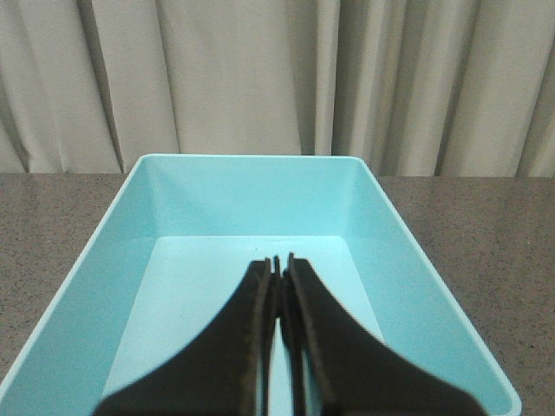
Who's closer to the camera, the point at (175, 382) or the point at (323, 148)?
the point at (175, 382)
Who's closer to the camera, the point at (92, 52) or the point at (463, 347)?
the point at (463, 347)
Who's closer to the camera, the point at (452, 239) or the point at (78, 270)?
the point at (78, 270)
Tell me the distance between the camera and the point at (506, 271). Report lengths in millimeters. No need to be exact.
464 mm
